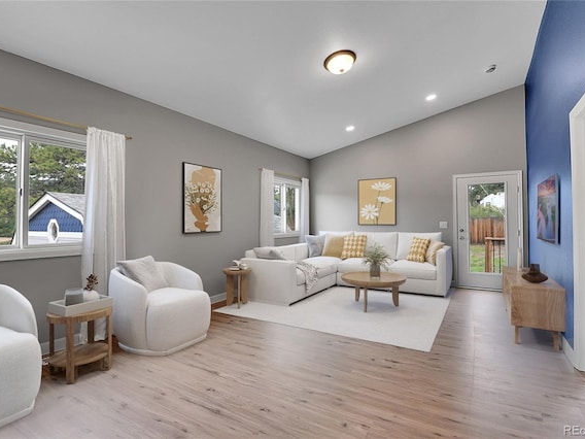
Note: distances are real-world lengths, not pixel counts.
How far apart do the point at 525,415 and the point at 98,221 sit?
384 centimetres

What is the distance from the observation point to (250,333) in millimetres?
3452

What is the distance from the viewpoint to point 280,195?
661 centimetres

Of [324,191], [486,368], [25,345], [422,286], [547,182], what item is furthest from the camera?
[324,191]

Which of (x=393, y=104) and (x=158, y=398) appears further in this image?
(x=393, y=104)

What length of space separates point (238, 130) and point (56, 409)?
162 inches

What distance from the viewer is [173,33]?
2799 millimetres

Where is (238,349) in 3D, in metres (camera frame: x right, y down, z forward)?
(-0.50, 1.21, 3.02)

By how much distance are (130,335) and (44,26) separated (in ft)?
8.60

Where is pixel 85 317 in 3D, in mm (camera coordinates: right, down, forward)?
(-1629, 777, 2591)

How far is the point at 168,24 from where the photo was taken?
2686mm

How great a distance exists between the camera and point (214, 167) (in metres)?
4.90

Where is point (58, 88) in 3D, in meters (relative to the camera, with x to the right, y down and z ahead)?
(-2.22, -1.24, 3.11)

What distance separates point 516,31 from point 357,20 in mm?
2086

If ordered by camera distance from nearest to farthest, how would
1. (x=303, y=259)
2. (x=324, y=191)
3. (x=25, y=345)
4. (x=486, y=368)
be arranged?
1. (x=25, y=345)
2. (x=486, y=368)
3. (x=303, y=259)
4. (x=324, y=191)

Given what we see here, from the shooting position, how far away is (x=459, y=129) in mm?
5661

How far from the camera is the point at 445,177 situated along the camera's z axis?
5.80 metres

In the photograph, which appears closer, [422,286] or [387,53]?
[387,53]

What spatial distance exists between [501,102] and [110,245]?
6122 mm

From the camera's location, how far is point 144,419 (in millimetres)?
1985

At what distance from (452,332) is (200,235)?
3.43 metres

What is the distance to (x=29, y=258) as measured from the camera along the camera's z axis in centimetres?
294

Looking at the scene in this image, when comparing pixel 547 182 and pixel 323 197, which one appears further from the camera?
pixel 323 197
